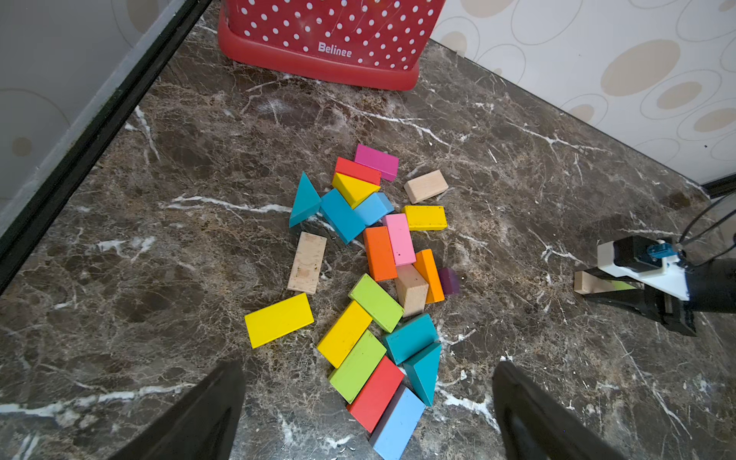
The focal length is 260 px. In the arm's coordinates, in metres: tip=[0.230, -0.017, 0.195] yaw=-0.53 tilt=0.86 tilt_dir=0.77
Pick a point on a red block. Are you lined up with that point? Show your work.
Red block: pixel (372, 401)
Going straight down, the gripper lands at: (309, 347)
Offset right in the picture ≈ 0.063 m
Offset up in the picture ≈ -0.048 m
Picture right, in the arm's axes = (cos(yaw), sin(yaw)) = (cos(-0.53), sin(-0.53)) = (0.863, -0.506)
Picture up, in the arm's axes = (-sin(yaw), cos(yaw)) = (0.506, 0.863)
Move = offset right × picture right + offset up × picture up = 0.063 × (0.863, -0.506) + (-0.048) × (0.506, 0.863) = (0.030, -0.073) m
Target = tip + move = (0.230, -0.017) + (0.030, -0.073) = (0.260, -0.090) m
Distance to move = √(0.030² + (-0.073)²) = 0.079 m
Lined up (within 0.02 m)? 0.079 ≥ 0.02, so no
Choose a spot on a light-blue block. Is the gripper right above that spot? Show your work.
Light-blue block: pixel (392, 433)
Going straight down, the gripper lands at: (309, 347)
Offset right in the picture ≈ 0.084 m
Offset up in the picture ≈ -0.075 m
Picture right, in the arm's axes = (cos(yaw), sin(yaw)) = (cos(-0.53), sin(-0.53)) = (0.863, -0.506)
Picture up, in the arm's axes = (-sin(yaw), cos(yaw)) = (0.506, 0.863)
Move = offset right × picture right + offset up × picture up = 0.084 × (0.863, -0.506) + (-0.075) × (0.506, 0.863) = (0.035, -0.107) m
Target = tip + move = (0.230, -0.017) + (0.035, -0.107) = (0.265, -0.124) m
Distance to move = √(0.035² + (-0.107)²) = 0.113 m
Lined up (within 0.02 m)? 0.113 ≥ 0.02, so no
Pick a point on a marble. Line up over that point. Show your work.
Marble: pixel (165, 251)
Going straight down, the gripper lands at: (309, 347)
Offset right in the picture ≈ -0.148 m
Offset up in the picture ≈ 0.084 m
Picture right, in the arm's axes = (cos(yaw), sin(yaw)) = (cos(-0.53), sin(-0.53)) = (0.863, -0.506)
Picture up, in the arm's axes = (-sin(yaw), cos(yaw)) = (0.506, 0.863)
Move = offset right × picture right + offset up × picture up = -0.148 × (0.863, -0.506) + 0.084 × (0.506, 0.863) = (-0.085, 0.147) m
Target = tip + move = (0.230, -0.017) + (-0.085, 0.147) = (0.145, 0.130) m
Distance to move = √((-0.085)² + 0.147²) = 0.170 m
Lined up to begin with (within 0.02 m)? 0.170 ≥ 0.02, so no
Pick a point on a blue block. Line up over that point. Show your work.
Blue block: pixel (338, 213)
Going straight down, the gripper lands at: (309, 347)
Offset right in the picture ≈ 0.022 m
Offset up in the picture ≈ 0.137 m
Picture right, in the arm's axes = (cos(yaw), sin(yaw)) = (cos(-0.53), sin(-0.53)) = (0.863, -0.506)
Picture up, in the arm's axes = (-sin(yaw), cos(yaw)) = (0.506, 0.863)
Move = offset right × picture right + offset up × picture up = 0.022 × (0.863, -0.506) + 0.137 × (0.506, 0.863) = (0.088, 0.107) m
Target = tip + move = (0.230, -0.017) + (0.088, 0.107) = (0.318, 0.090) m
Distance to move = √(0.088² + 0.107²) = 0.139 m
Lined up to begin with (within 0.02 m)? 0.139 ≥ 0.02, so no
